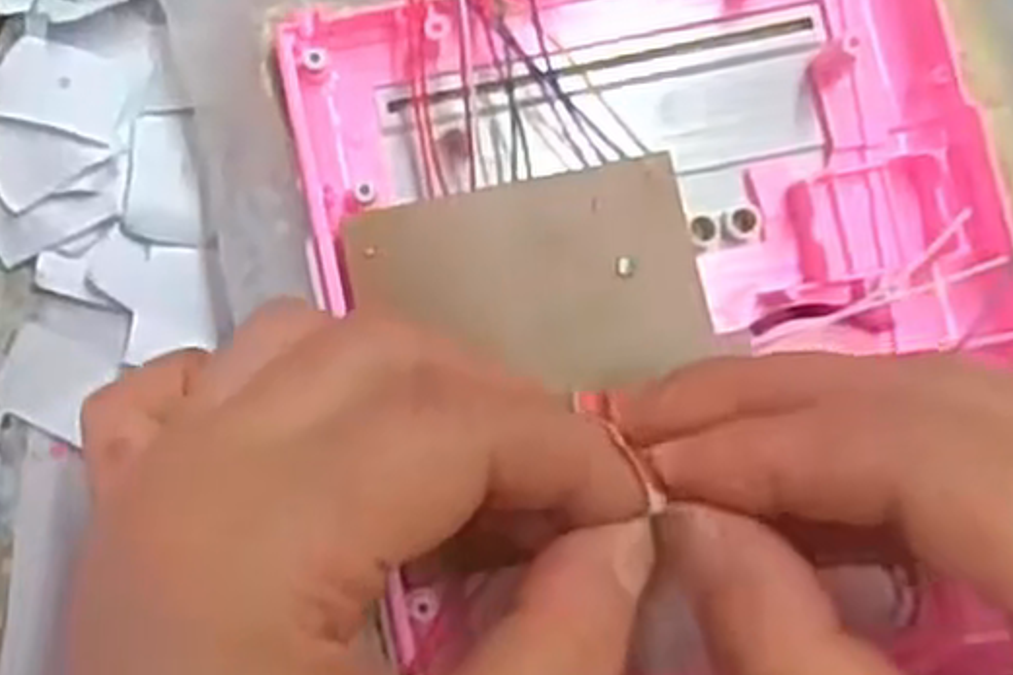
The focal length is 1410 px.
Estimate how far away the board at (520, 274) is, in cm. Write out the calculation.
Opposite edges: (353, 305), (692, 237)
Physical span ≈ 6.9 cm
Span in pixels = √((692 - 353)² + (305 - 237)²) = 346 px
Depth = focal length × physical span / span in pixels = 1410 × 6.9 / 346 = 28.1 cm
